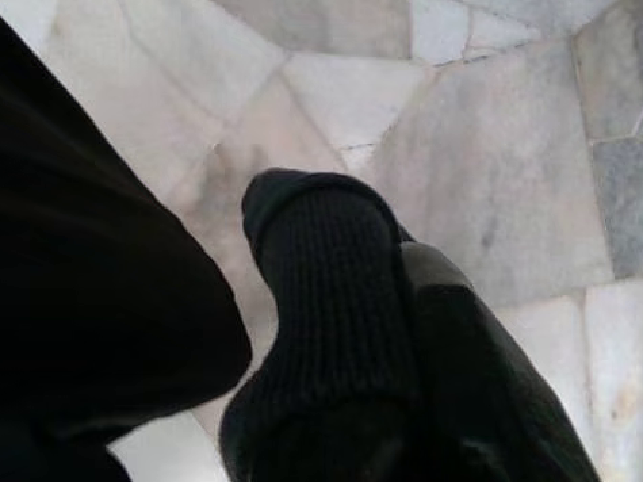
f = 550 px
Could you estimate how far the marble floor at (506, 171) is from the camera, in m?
Roughly 0.692 meters.

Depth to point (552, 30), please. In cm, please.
Approximately 72.5 centimeters.

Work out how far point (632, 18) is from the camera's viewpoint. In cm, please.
Somewhere near 72.6 centimeters.

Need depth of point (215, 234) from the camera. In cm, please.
Estimated at 69.3 centimeters.

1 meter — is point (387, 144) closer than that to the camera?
Yes

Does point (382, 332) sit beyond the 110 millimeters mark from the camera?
No

